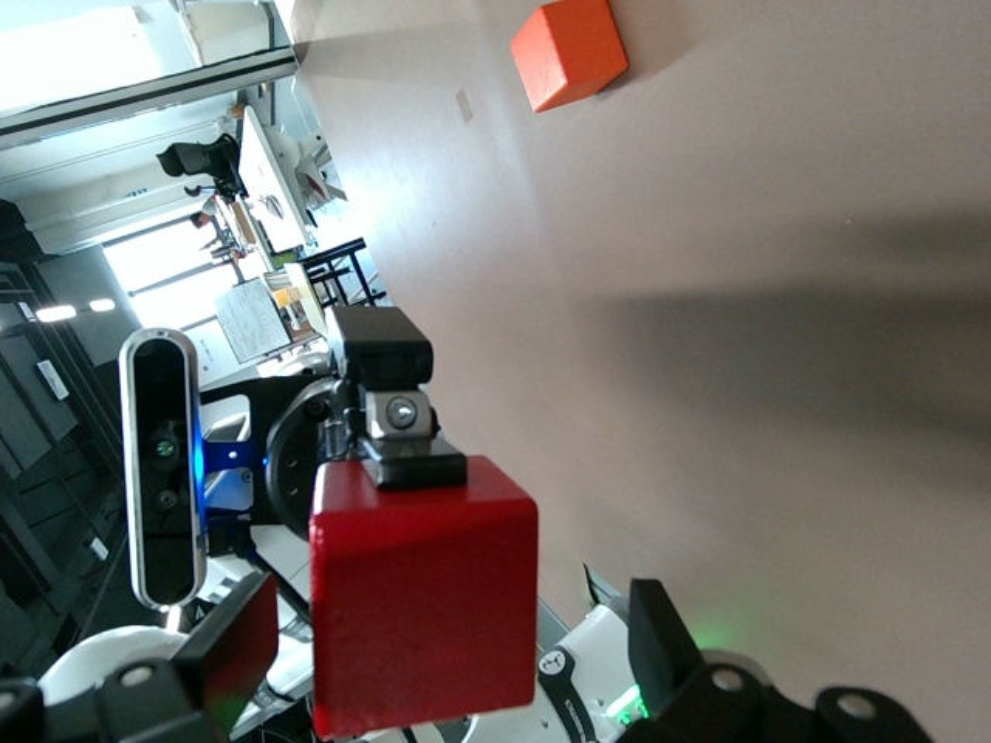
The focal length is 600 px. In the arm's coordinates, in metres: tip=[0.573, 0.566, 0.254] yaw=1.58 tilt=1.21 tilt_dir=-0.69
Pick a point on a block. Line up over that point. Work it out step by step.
Block: pixel (418, 604)
Spot straight below the gripper: (459, 592)
Error right in the picture ~ -0.003 m
Error up in the picture ~ -0.001 m
Picture right, in the arm's axes = (cos(yaw), sin(yaw)) = (cos(1.58), sin(1.58)) = (-0.009, 1.000)
Picture up, in the arm's axes = (-sin(yaw), cos(yaw)) = (-1.000, -0.009)
Move = error right * picture right + error up * picture up = -0.003 * (-0.009, 1.000) + (-0.001) * (-1.000, -0.009) = (0.001, -0.003) m
Goal = tip + move = (0.573, 0.566) + (0.001, -0.003) = (0.574, 0.563) m
Length of the move = sqrt(0.001**2 + (-0.003)**2) = 0.003 m
Lined up already (within 0.02 m)? 0.003 < 0.02, so yes
